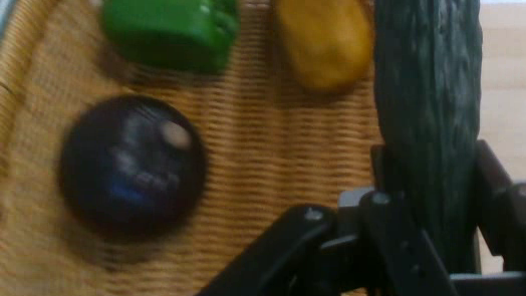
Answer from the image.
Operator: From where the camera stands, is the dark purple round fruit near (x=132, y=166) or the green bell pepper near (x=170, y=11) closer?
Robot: The dark purple round fruit
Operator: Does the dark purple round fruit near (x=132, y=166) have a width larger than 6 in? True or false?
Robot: False
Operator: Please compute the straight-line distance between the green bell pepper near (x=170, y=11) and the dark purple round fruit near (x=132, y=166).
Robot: 10.2 cm
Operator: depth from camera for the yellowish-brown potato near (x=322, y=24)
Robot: 36.9 cm
